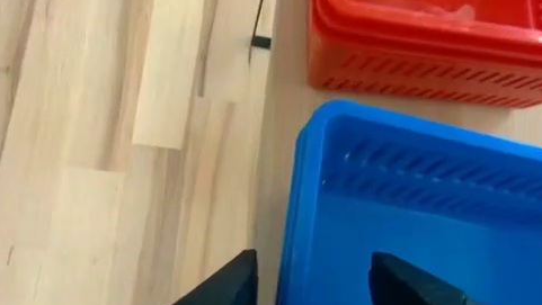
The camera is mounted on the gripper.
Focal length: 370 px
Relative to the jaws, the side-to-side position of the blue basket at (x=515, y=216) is 3.5 inches right.
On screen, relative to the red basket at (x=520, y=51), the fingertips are lower.
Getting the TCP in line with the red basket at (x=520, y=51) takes 2.9 inches right and 2.4 inches up.
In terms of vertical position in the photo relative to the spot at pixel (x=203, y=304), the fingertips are further up.
